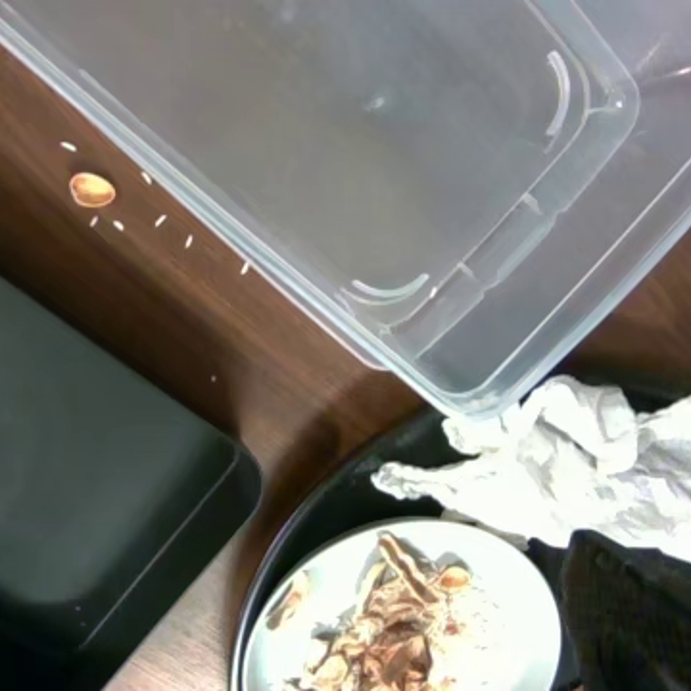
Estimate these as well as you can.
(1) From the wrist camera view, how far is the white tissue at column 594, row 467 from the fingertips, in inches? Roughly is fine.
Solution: Roughly 11 inches
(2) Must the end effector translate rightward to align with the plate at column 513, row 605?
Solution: Yes
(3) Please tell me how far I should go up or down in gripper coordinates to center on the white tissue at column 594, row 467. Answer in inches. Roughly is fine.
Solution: 5 inches down
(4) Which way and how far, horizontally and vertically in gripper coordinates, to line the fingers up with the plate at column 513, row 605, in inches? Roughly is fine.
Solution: 6 inches right, 9 inches down
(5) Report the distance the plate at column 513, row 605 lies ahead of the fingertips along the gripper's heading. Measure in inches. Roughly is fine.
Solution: Roughly 7 inches
